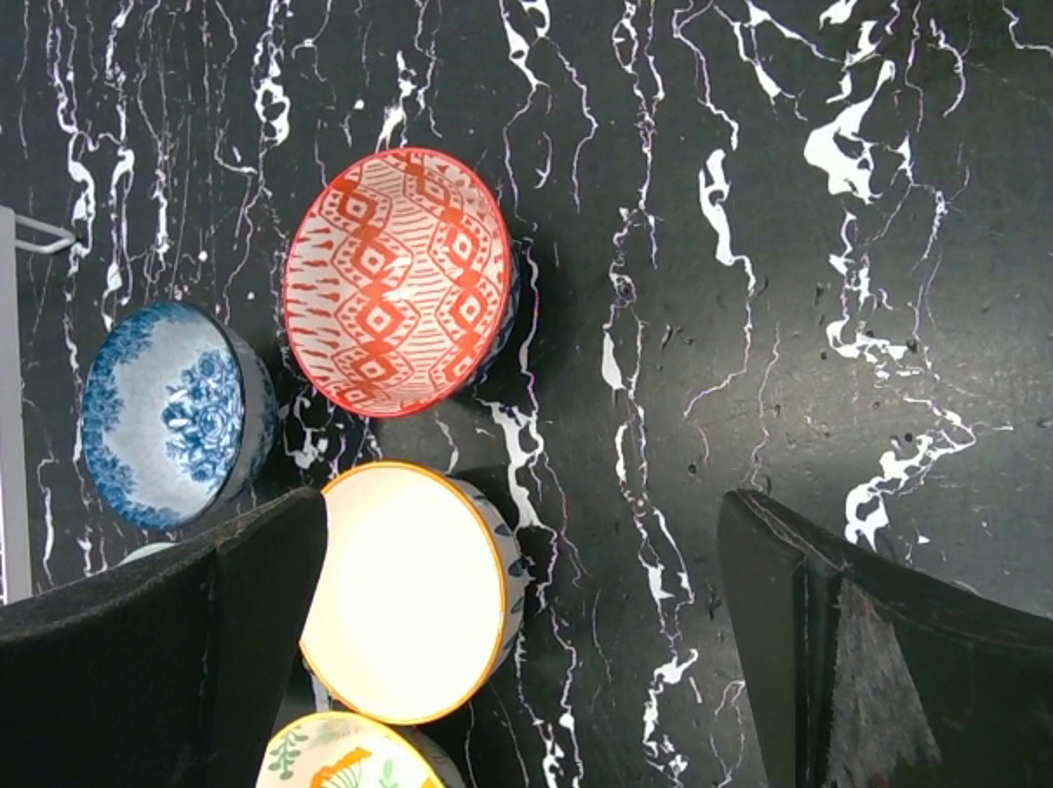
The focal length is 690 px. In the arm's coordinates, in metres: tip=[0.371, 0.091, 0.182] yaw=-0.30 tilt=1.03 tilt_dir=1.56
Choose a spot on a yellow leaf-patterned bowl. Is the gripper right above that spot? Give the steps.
Yellow leaf-patterned bowl: pixel (338, 773)
Spot straight below the gripper: (685, 491)
Gap right in the picture ~ -0.173 m
Gap up in the picture ~ -0.142 m
Picture right, in the arm's axes = (cos(yaw), sin(yaw)) = (cos(-0.30), sin(-0.30)) = (0.955, -0.296)
Picture up, in the arm's axes = (-sin(yaw), cos(yaw)) = (0.296, 0.955)
Move = gap right * picture right + gap up * picture up = -0.173 * (0.955, -0.296) + (-0.142) * (0.296, 0.955) = (-0.207, -0.084) m
New position = tip + move = (0.371, 0.091) + (-0.207, -0.084) = (0.164, 0.007) m
Distance to move = sqrt((-0.207)**2 + (-0.084)**2) = 0.223 m
Lined up (within 0.02 m)? 0.223 >= 0.02, so no
